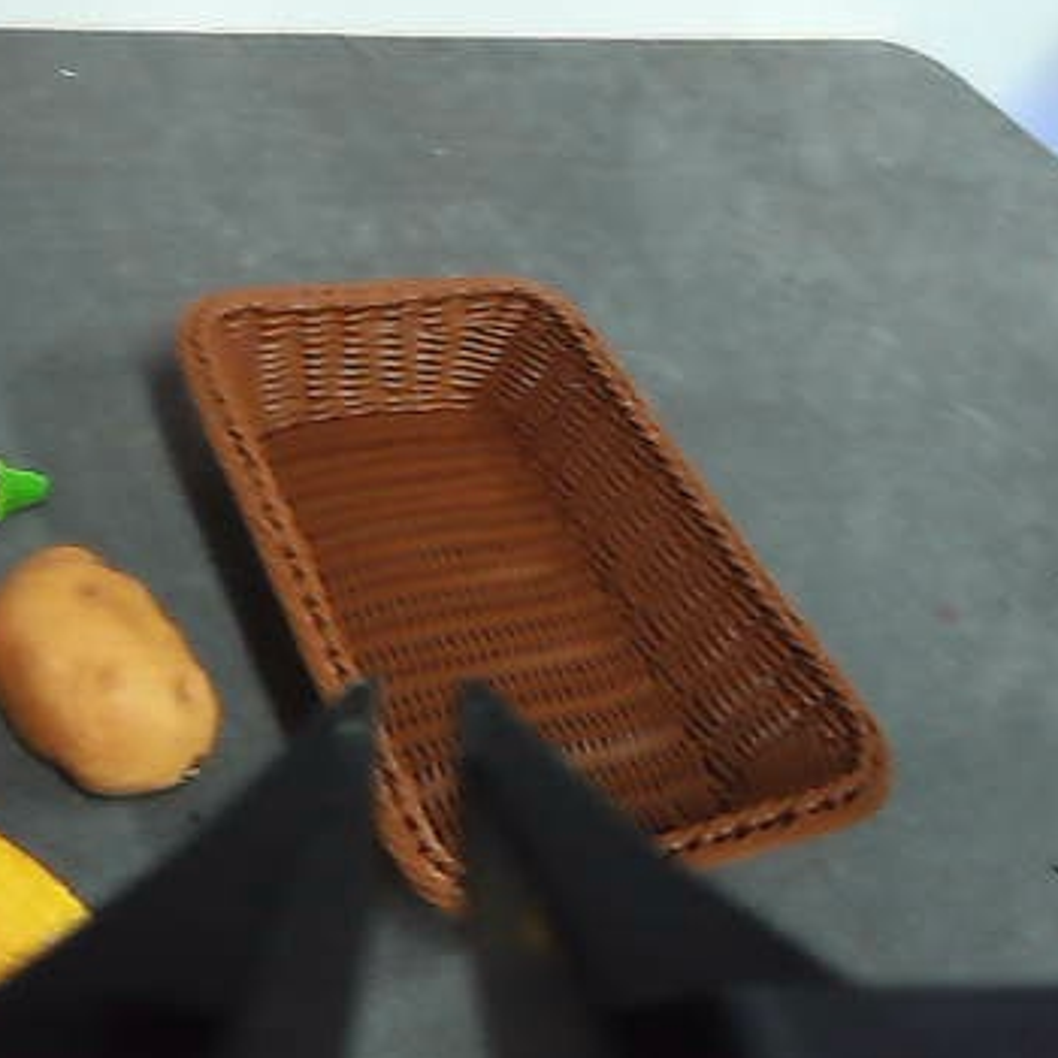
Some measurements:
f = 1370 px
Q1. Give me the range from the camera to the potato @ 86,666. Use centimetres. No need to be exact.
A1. 44 cm

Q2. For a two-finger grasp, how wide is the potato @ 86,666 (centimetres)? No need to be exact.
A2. 6 cm

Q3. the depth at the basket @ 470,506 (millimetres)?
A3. 607 mm

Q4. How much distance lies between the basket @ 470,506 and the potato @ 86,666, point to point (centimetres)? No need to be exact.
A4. 22 cm

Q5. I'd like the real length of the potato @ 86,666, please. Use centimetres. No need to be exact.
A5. 9 cm

